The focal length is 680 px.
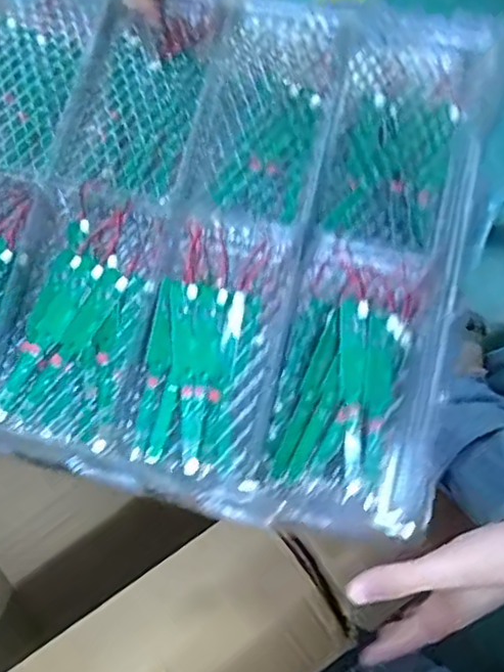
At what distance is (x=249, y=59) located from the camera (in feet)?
2.005

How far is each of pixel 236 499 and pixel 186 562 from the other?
13.3cm

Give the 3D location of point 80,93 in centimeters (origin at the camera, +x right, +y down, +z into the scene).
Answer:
(-14.7, -20.2, 58.5)

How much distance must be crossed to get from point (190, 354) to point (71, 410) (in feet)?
0.330

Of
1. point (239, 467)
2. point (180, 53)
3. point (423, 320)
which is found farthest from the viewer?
point (180, 53)

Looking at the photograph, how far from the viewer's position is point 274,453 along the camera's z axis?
0.500 meters

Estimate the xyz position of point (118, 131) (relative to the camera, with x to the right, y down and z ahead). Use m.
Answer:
(-0.113, -0.166, 0.573)

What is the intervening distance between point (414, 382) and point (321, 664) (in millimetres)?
260

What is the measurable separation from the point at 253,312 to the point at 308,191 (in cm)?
11.1

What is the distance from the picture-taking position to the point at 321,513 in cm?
49.5

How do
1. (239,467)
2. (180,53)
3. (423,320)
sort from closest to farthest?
1. (239,467)
2. (423,320)
3. (180,53)

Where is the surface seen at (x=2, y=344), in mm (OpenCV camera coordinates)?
(-195, 7, 510)

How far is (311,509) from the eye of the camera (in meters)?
0.495

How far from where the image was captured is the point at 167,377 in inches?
20.07

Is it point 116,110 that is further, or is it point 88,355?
point 116,110

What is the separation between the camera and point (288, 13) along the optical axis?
62.9 centimetres

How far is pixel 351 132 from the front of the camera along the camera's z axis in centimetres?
59.5

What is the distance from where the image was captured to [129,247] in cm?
54.1

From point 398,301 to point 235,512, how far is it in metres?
0.207

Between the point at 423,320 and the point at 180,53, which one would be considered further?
the point at 180,53

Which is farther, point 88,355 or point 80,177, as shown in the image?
point 80,177

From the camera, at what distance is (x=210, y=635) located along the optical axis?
0.576m

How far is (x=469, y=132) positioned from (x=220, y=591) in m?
0.439
